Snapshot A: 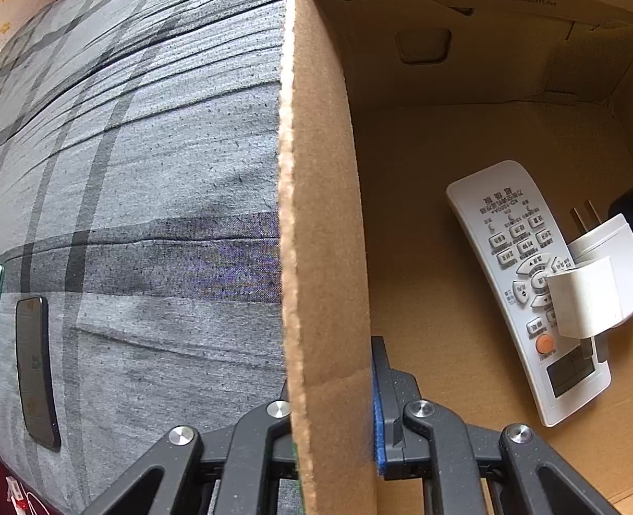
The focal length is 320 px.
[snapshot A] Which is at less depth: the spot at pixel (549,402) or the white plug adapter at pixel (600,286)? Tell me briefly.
The white plug adapter at pixel (600,286) is closest.
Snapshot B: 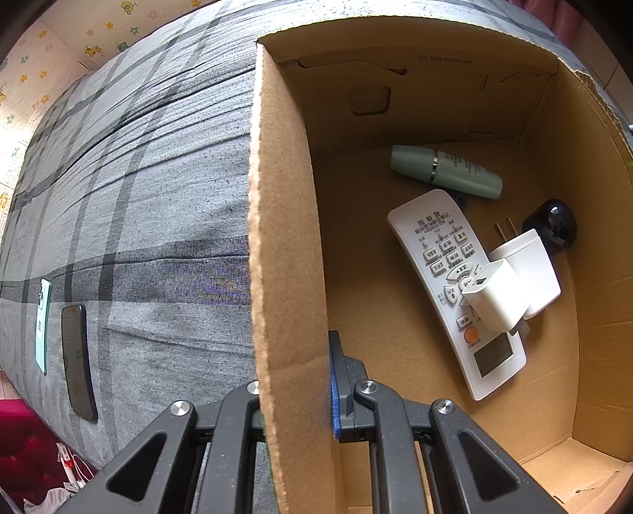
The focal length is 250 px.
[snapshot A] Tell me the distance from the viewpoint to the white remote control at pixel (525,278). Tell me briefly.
Approximately 12.6 centimetres.
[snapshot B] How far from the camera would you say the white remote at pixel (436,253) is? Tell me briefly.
That's 13.6 centimetres.
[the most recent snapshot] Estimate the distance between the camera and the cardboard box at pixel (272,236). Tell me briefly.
I'd estimate 6.7 centimetres.
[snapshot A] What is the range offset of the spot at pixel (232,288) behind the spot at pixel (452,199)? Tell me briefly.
Estimated 4.2 centimetres.
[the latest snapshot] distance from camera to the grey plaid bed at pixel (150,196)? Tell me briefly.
Maybe 22.6 centimetres.
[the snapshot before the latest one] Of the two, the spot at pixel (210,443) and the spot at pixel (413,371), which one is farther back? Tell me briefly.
Looks like the spot at pixel (413,371).
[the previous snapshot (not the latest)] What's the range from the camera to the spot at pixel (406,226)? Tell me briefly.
Estimated at 16.6 centimetres.
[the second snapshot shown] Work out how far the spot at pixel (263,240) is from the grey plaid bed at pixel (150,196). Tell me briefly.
roughly 24.3 centimetres
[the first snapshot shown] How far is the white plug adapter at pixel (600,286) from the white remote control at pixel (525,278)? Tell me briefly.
I'd say 3.8 centimetres.
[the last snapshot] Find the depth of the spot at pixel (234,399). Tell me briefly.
The spot at pixel (234,399) sits about 7.1 centimetres away.
